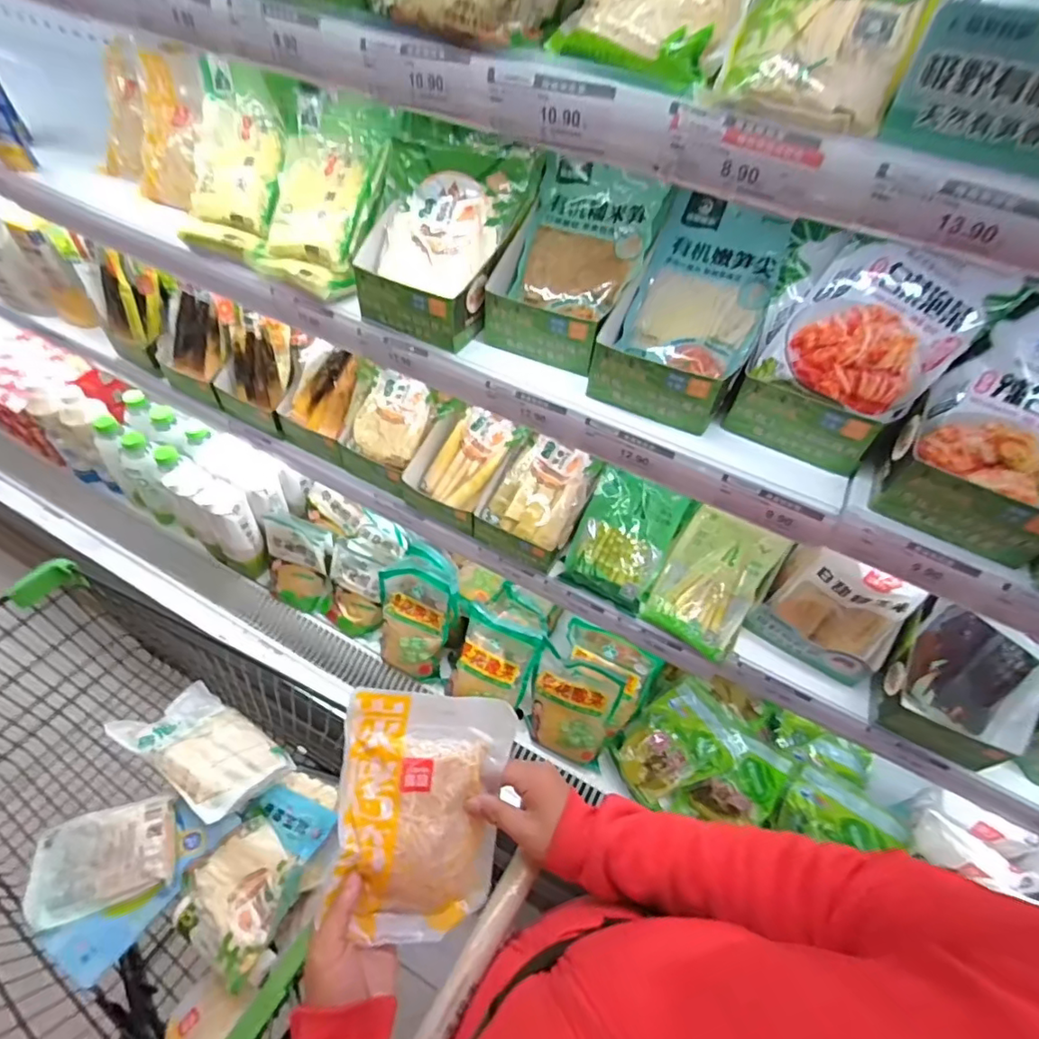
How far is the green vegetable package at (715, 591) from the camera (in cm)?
81.1
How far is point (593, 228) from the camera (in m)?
0.624
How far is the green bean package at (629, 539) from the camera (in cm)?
84.3
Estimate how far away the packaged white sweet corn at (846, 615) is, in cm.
69.4
